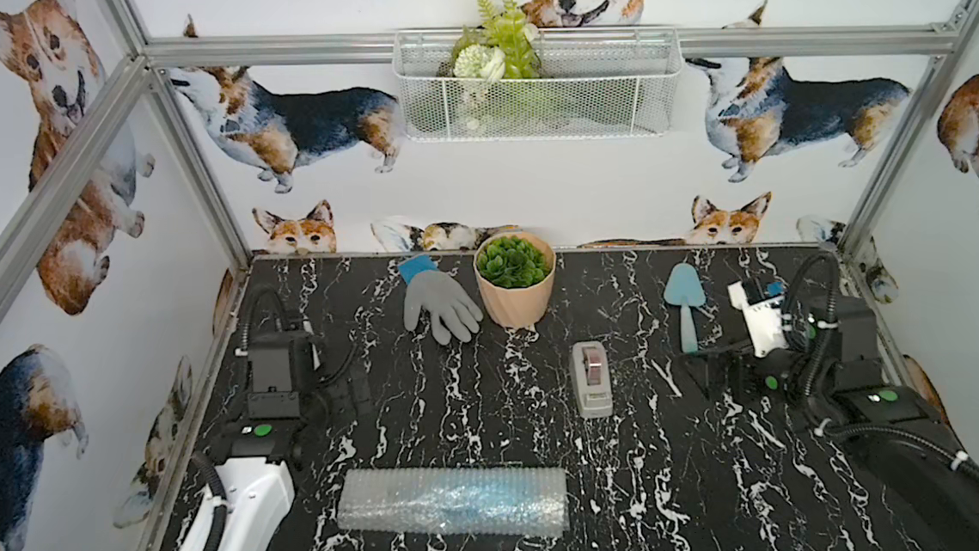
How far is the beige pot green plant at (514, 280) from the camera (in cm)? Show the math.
Actual size ≈ 16.5 cm
Endpoints: (514, 232), (514, 328)
Size in pixels = 328 - 232 = 96 px
Focal length ≈ 640 px
Distance = focal length × actual size / size in pixels = 640 × 16.5 / 96 = 110.0 cm
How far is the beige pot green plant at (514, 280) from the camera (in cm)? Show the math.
Actual size ≈ 12.4 cm
Endpoints: (476, 280), (553, 280)
Size in pixels = 553 - 476 = 77 px
Distance = focal length × actual size / size in pixels = 640 × 12.4 / 77 = 103.1 cm
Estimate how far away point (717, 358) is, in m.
0.739
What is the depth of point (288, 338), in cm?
63.5
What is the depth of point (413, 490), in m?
0.861
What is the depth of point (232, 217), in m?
1.189
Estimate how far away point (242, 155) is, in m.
1.105
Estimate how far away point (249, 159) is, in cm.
111.4
